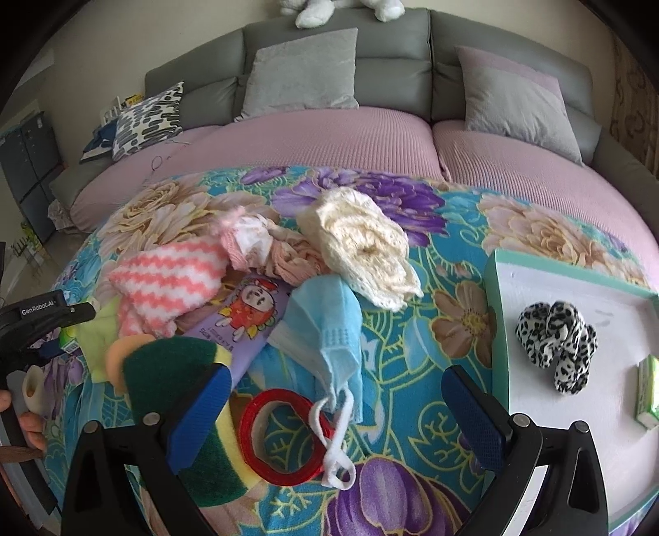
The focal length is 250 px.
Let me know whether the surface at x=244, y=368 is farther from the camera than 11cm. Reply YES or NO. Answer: YES
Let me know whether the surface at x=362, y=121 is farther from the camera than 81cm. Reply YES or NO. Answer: NO
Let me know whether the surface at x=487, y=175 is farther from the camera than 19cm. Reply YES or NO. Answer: YES
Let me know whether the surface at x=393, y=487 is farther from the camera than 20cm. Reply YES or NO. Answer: NO
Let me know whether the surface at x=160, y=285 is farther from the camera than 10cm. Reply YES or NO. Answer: YES
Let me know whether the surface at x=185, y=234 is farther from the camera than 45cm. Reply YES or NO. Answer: NO
